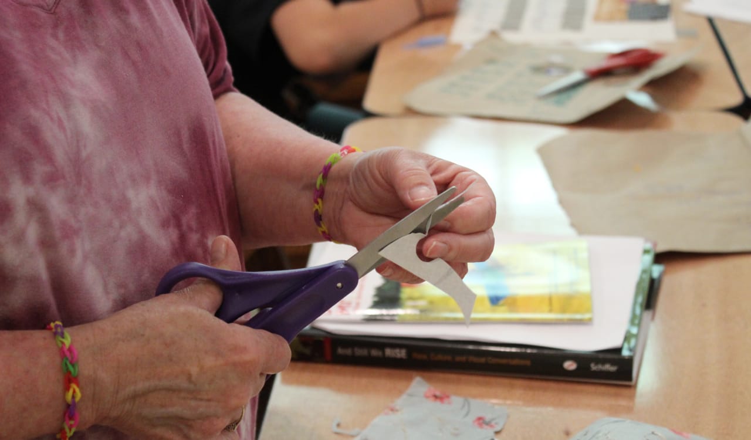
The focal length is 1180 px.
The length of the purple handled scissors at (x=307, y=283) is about 209 millimeters.
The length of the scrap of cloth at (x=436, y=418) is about 115 millimeters.
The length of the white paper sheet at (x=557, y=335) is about 257 millimeters.
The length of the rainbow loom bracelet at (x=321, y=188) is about 67 millimeters.
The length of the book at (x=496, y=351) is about 274 millimeters.
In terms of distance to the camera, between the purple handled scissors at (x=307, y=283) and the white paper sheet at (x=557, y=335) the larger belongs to the white paper sheet.
